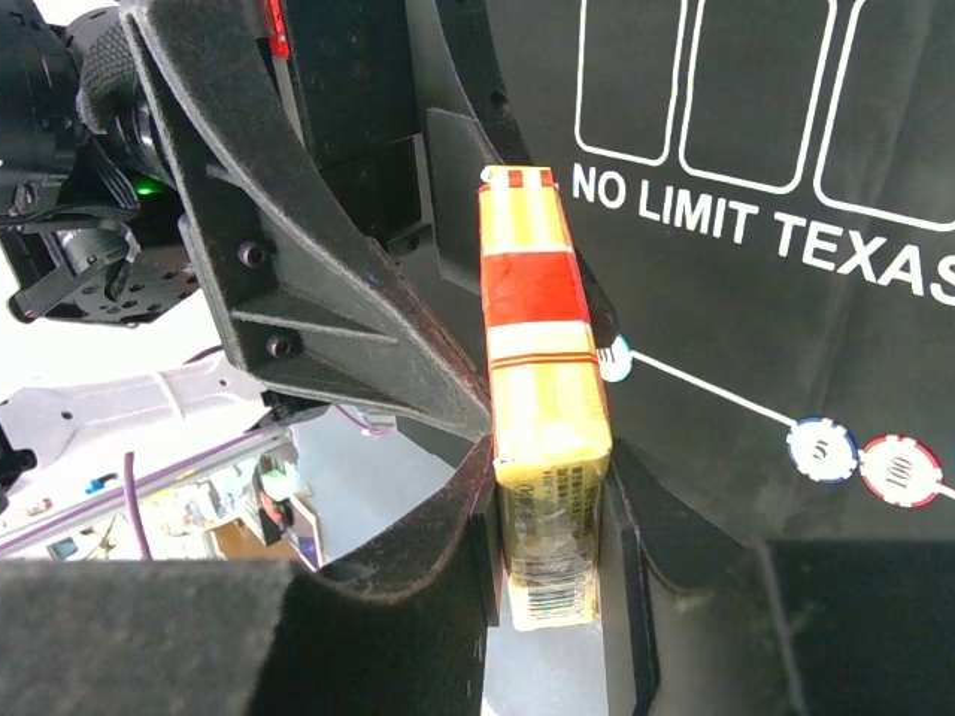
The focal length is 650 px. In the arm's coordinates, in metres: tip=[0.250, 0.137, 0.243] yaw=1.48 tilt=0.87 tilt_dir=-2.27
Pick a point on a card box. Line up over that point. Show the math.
Card box: at (542, 373)
Spot straight below the gripper: (897, 259)
Gap right in the picture ≈ 0.011 m (measured parallel to the ground, though from here the point appears left of the landing spot)
Gap up in the picture ≈ 0.027 m (measured parallel to the ground, though from here the point appears below the landing spot)
Picture right, in the arm's axes = (cos(yaw), sin(yaw)) = (cos(1.48), sin(1.48)) = (0.091, 0.996)
Picture up, in the arm's axes = (-sin(yaw), cos(yaw)) = (-0.996, 0.091)
Move = gap right × picture right + gap up × picture up = 0.011 × (0.091, 0.996) + 0.027 × (-0.996, 0.091) = (-0.026, 0.013) m
Target = tip + move = (0.250, 0.137) + (-0.026, 0.013) = (0.224, 0.150) m
Length of the move = √((-0.026)² + 0.013²) = 0.029 m
Already lined up (within 0.02 m)? 0.029 ≥ 0.02, so no
